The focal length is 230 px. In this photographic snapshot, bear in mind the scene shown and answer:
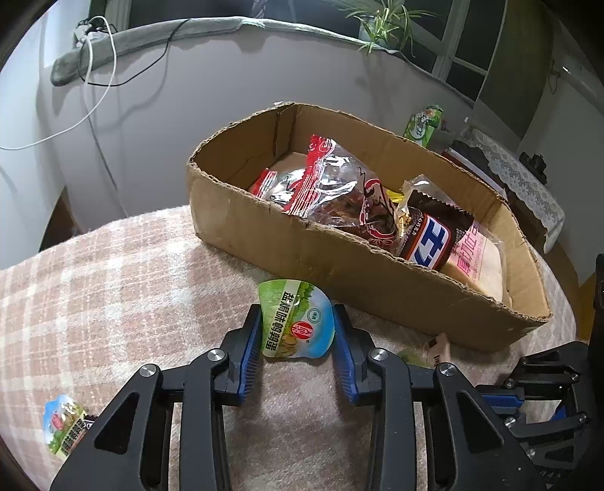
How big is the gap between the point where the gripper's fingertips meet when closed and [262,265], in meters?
0.04

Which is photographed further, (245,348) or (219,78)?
(219,78)

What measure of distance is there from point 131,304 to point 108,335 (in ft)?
0.08

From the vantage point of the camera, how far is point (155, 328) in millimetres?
108

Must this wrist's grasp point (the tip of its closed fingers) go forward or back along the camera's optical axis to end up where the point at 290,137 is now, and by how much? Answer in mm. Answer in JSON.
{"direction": "forward", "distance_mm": 101}

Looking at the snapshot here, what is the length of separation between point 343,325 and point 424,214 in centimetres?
6.9

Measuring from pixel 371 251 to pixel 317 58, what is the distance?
1.905 ft

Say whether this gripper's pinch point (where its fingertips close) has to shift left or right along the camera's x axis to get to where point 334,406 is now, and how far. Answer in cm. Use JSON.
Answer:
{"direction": "right", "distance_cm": 1.9}

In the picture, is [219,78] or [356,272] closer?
[356,272]

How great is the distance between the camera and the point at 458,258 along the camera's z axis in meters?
0.13

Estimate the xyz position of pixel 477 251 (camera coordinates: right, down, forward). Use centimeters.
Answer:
(13.3, 0.0, 13.6)

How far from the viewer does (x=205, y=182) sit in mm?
101

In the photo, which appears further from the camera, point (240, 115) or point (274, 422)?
point (240, 115)

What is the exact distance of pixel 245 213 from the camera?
4.02 inches

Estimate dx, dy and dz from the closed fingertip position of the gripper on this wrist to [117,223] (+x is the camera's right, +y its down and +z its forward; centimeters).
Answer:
(-14.6, -5.8, 1.6)

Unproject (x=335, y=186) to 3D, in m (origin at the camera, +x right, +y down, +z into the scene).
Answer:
(0.016, -0.029, 0.098)

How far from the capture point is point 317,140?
11.3 cm

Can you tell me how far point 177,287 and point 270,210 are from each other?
0.08m

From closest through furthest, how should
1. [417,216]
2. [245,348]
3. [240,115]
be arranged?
[245,348]
[417,216]
[240,115]

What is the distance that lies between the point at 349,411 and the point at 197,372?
0.08 meters

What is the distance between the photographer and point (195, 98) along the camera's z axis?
391 millimetres

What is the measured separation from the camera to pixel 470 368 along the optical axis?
0.395 feet

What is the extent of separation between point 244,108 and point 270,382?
55.0 cm

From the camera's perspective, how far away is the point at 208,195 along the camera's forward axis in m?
0.11

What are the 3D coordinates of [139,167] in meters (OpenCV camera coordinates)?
(-0.381, -0.204, 0.438)

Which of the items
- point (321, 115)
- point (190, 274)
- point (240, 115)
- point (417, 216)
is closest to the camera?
point (417, 216)

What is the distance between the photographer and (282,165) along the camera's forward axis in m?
0.22
